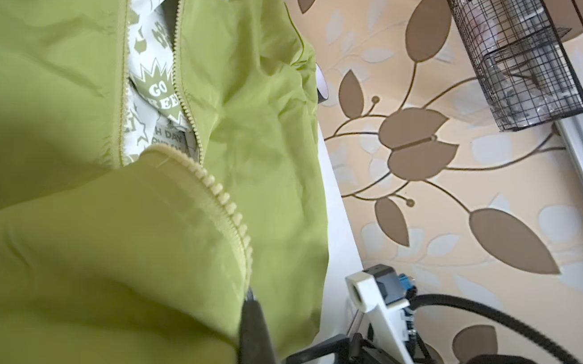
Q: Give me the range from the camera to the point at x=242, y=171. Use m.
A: The point at x=242, y=171 sits about 0.328 m away.
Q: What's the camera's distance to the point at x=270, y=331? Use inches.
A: Approximately 13.3 in.
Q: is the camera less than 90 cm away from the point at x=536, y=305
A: Yep.
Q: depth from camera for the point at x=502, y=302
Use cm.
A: Close to 69.9 cm.
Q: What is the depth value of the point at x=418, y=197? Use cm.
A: Approximately 72.9 cm.
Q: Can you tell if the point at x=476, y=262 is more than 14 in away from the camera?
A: Yep.
